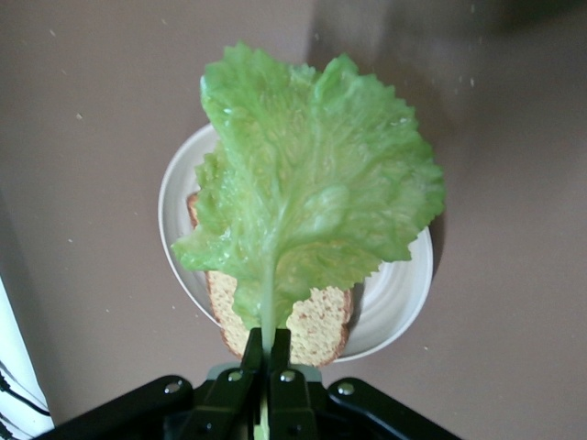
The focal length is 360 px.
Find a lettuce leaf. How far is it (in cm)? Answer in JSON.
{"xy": [312, 196], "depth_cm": 16.5}
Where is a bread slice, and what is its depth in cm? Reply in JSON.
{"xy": [321, 324], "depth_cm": 24.7}
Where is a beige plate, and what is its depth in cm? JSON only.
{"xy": [394, 293], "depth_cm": 24.7}
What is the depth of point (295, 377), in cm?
11.7
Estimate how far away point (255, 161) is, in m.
0.162
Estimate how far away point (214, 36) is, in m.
0.224
